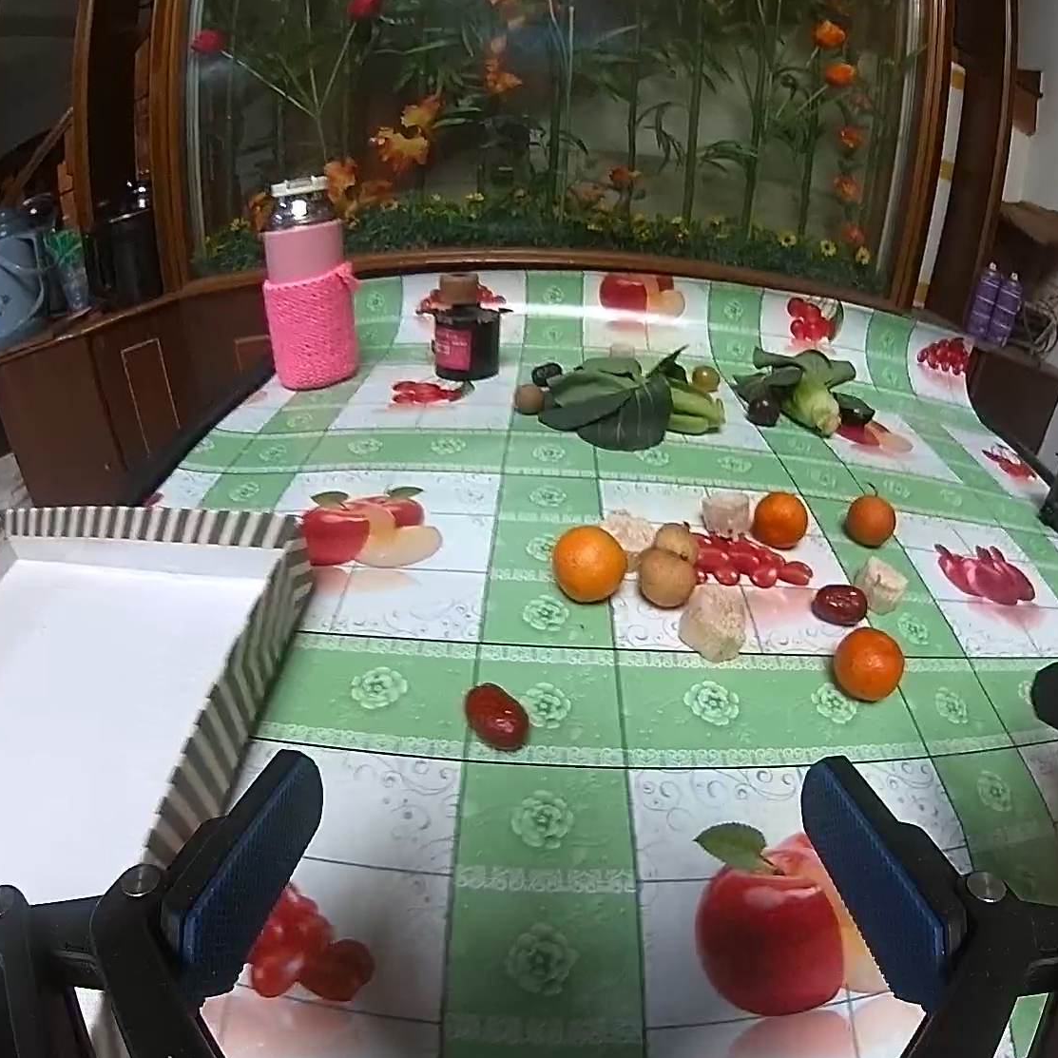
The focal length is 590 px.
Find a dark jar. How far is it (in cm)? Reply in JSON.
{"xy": [464, 348], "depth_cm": 44.8}
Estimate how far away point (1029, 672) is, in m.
0.252
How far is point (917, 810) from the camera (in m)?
0.190
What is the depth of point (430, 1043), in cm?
12.9
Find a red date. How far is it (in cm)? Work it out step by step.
Position in the image: (496, 718)
Edge pixels: (467, 694), (525, 742)
Apparent size = √((525 − 467)² + (742 − 694)²) = 75 px
True size ≈ 2.7 cm
Depth = focal length × true size ÷ apparent size = 590 × 2.7 ÷ 75 = 21.2 cm
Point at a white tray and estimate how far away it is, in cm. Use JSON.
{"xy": [79, 701], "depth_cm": 18.8}
